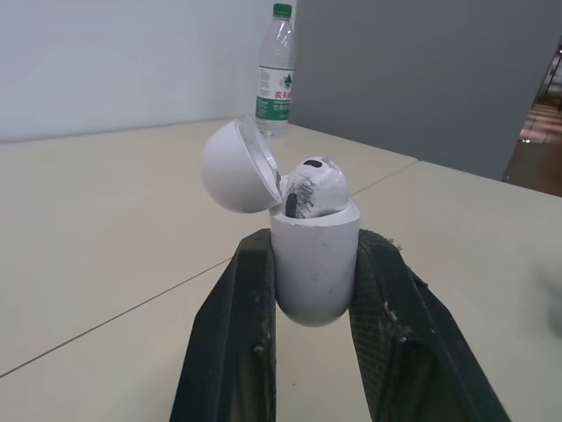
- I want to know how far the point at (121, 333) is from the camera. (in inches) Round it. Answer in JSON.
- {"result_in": 8}
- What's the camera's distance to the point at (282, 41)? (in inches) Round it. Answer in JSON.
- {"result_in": 23}
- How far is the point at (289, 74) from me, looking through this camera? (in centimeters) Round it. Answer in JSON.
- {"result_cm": 61}
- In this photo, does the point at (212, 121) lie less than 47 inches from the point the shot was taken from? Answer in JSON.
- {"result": true}
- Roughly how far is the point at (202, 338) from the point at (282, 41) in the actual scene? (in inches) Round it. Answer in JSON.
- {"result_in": 24}
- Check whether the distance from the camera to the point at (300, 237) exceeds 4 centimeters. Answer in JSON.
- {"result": true}
